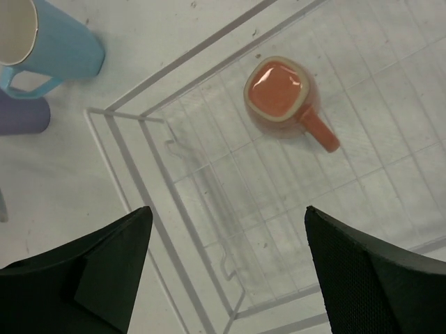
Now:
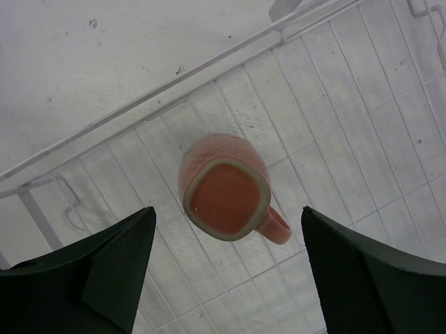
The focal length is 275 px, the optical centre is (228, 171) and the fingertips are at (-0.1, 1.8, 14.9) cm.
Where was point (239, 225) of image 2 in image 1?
[284, 109]
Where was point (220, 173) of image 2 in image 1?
[270, 69]
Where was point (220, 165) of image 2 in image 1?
[270, 63]
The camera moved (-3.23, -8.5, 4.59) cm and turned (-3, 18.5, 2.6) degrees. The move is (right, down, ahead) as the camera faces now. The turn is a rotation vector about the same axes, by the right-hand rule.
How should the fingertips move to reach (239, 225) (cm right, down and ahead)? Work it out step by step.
In image 1: (284, 109)
Lens distortion: small
With the camera's turn undone = (284, 109) rotated by (3, -18.5, -2.6) degrees = (191, 94)
Disparity in y = 94 - 225 = -131 px
Pixels from centre = 94 - 171 = -77 px
Depth = (focal length * move down - pixels from centre * move ahead) / disparity = (275 * (-8.5) - (-77) * 4.59) / (-131) = (-2337.5 - (-353.43)) / (-131) = -1984.07 / (-131) = 15.1 cm
Right of the camera = (x - centre x) * depth / focal length = (239 - 228) * 15.1 / 275 = 0.6 cm
Down from the camera = (y - centre y) * depth / focal length = (225 - 171) * 15.1 / 275 = 3.0 cm
Offset = (right, down, depth) - fingertips = (0.6, 3.0, 15.1) - (-0.1, 1.8, 14.9) = (0.7, 1.2, 0.2) cm
Between the fingers? yes
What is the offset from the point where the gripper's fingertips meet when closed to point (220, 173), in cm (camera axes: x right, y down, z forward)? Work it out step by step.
In image 1: (270, 69)
Lens distortion: small
With the camera's turn undone = (270, 69) rotated by (3, -18.5, -2.6) degrees = (175, 52)
Disparity in y = 52 - 173 = -121 px
Pixels from centre = 52 - 171 = -119 px
Depth = (focal length * move down - pixels from centre * move ahead) / disparity = (275 * (-8.5) - (-119) * 4.59) / (-121) = (-2337.5 - (-546.21)) / (-121) = -1791.29 / (-121) = 14.8 cm
Right of the camera = (x - centre x) * depth / focal length = (220 - 228) * 14.8 / 275 = -0.4 cm
Down from the camera = (y - centre y) * depth / focal length = (173 - 171) * 14.8 / 275 = 0.1 cm
Offset = (right, down, depth) - fingertips = (-0.4, 0.1, 14.8) - (-0.1, 1.8, 14.9) = (-0.3, -1.7, -0.1) cm
Between the fingers? maybe
